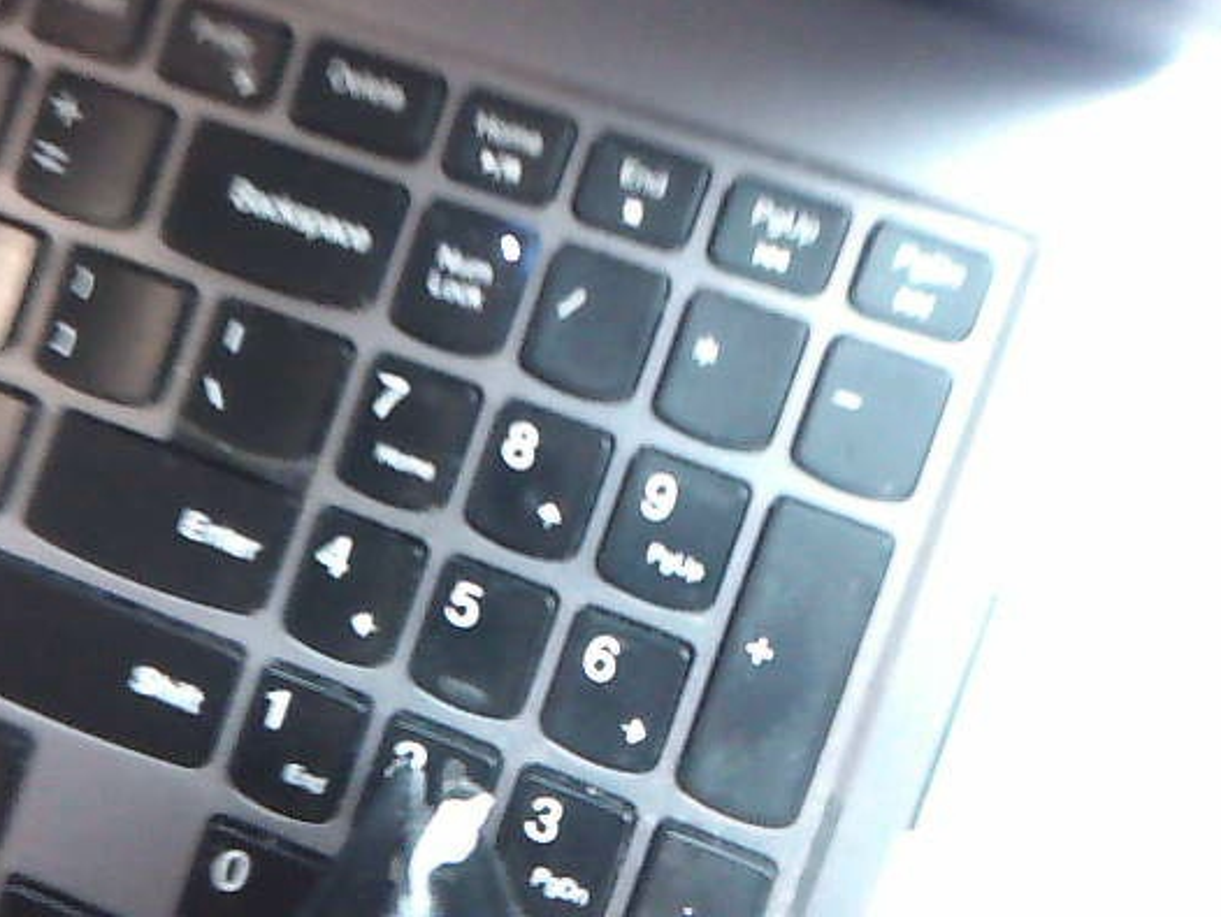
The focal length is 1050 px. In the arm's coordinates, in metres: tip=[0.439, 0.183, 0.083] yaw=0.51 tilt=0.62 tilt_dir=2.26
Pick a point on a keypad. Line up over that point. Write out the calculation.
Keypad: at (553, 569)
Spot straight below the gripper: (464, 704)
Error right in the image ~ 0.010 m
Error up in the image ~ 0.015 m
Image right, in the arm's axes = (cos(yaw), sin(yaw)) = (cos(0.51), sin(0.51)) = (0.873, 0.488)
Image up, in the arm's axes = (-sin(yaw), cos(yaw)) = (-0.488, 0.873)
Move = error right * image right + error up * image up = 0.010 * (0.873, 0.488) + 0.015 * (-0.488, 0.873) = (0.001, 0.018) m
Target = tip + move = (0.439, 0.183) + (0.001, 0.018) = (0.440, 0.201) m
Length of the move = sqrt(0.001**2 + 0.018**2) = 0.018 m
Lined up before moving (within 0.02 m)? 0.018 < 0.02, so yes
